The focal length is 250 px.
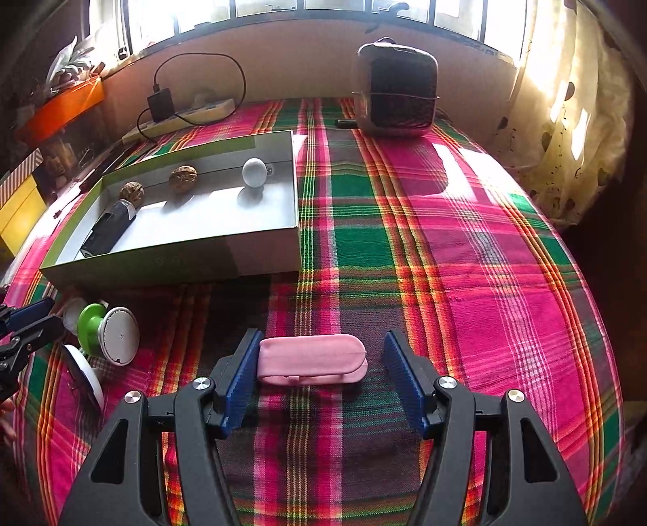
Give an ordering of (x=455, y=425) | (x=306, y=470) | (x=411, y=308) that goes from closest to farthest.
(x=455, y=425) → (x=306, y=470) → (x=411, y=308)

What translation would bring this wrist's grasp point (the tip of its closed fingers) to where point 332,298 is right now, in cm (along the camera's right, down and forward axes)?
(0.5, -2.1, 1.1)

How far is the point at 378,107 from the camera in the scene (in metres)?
0.254

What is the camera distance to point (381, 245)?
166 mm

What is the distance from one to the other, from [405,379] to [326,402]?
4.1cm

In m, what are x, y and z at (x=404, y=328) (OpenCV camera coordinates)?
(0.045, 0.031, 0.128)

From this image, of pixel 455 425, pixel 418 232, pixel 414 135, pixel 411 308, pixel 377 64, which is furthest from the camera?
pixel 414 135

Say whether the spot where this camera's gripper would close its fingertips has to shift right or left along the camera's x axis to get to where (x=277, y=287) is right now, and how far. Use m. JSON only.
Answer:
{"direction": "left", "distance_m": 0.027}

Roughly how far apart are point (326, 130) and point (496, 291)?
0.287 m

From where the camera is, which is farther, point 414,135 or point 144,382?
point 414,135

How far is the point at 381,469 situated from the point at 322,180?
0.717ft

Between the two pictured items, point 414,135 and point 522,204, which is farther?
point 414,135

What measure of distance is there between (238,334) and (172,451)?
0.251ft

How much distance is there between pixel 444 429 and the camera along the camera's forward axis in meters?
0.054

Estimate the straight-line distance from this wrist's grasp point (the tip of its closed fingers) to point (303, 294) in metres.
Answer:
0.029

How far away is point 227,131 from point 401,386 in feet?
1.269

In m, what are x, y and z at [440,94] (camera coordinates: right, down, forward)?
(0.276, -0.411, 0.419)

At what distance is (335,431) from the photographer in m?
0.096

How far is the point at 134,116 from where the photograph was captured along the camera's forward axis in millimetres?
405

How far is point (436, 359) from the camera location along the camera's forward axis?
116 mm

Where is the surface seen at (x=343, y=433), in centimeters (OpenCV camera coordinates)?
(1.0, 7.3, 9.5)

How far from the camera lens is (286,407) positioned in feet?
0.337

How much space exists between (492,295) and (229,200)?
0.217 meters

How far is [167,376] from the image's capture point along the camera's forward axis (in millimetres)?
108

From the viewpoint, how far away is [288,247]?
0.133 metres

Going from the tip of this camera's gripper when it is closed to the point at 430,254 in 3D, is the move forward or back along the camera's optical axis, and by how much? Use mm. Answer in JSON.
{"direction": "forward", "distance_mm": 32}

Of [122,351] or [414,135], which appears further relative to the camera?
[414,135]
